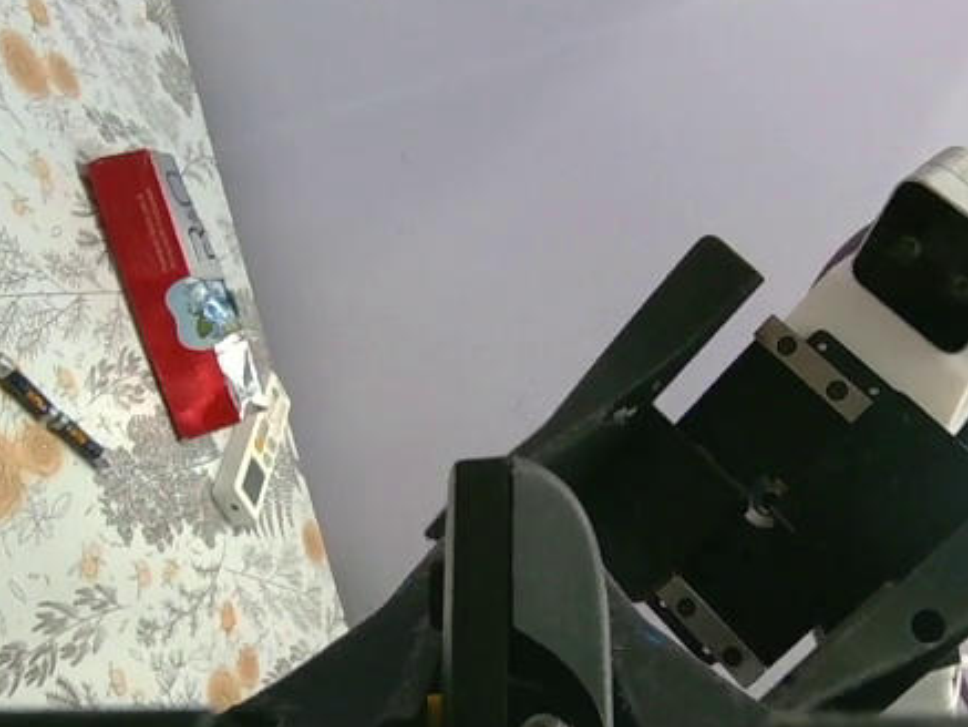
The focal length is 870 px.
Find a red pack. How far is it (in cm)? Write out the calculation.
Position in the image: (153, 284)
Edge pixels: (128, 151), (224, 428)
Size in the image = √((224 − 128)² + (428 − 151)²) = 293 px
Physical size ≈ 18.2 cm
Depth = focal length × physical size ÷ size in the image = 870 × 18.2 ÷ 293 = 54.0 cm
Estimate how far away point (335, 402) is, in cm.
81.1
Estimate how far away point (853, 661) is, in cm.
20.3
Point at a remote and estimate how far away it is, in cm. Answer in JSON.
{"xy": [249, 466], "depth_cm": 62.8}
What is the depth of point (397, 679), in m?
0.09
